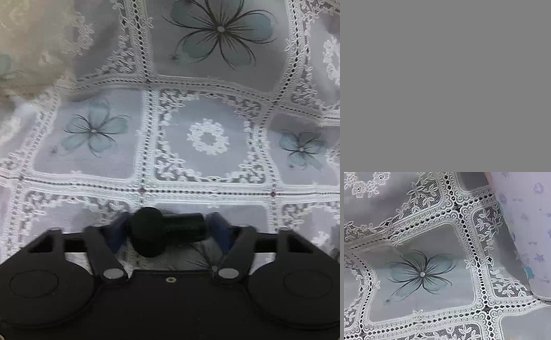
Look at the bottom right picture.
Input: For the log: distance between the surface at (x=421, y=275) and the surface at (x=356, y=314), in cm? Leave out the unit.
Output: 8.2
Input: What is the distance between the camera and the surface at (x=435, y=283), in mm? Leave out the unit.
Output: 237
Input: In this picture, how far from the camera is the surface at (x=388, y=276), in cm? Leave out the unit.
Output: 26.1
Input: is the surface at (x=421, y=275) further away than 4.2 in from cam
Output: yep
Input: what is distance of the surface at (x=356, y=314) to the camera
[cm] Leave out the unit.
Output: 23.5
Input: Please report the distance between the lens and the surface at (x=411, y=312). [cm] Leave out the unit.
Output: 21.9
